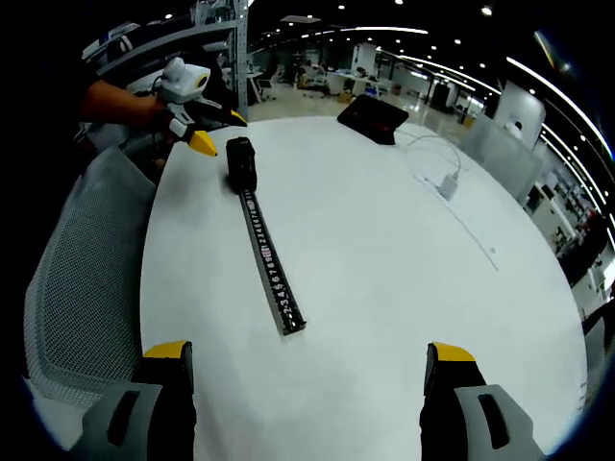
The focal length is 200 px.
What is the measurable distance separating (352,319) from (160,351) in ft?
0.615

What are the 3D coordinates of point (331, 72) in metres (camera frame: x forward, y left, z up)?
(3.082, -0.455, 3.609)

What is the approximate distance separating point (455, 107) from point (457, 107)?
0.212ft

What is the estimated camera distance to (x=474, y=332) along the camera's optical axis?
19.8cm

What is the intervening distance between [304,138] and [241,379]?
514mm

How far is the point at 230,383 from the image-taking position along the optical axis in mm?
160

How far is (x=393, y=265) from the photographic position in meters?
0.259

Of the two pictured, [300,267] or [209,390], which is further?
[300,267]

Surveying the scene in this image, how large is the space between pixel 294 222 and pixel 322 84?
468.7 cm

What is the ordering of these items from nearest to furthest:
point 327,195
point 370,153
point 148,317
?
point 148,317 → point 327,195 → point 370,153

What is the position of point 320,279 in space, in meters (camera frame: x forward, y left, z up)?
(0.241, -0.013, -0.040)

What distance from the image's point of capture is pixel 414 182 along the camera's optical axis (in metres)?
0.394

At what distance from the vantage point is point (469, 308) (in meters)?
0.221

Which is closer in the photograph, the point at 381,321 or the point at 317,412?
the point at 317,412

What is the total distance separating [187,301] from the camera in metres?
0.208

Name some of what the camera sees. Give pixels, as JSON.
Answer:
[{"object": "grey mesh chair", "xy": [76, 288]}]

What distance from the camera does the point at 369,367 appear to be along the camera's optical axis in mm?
180

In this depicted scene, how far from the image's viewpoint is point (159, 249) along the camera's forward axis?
0.249m
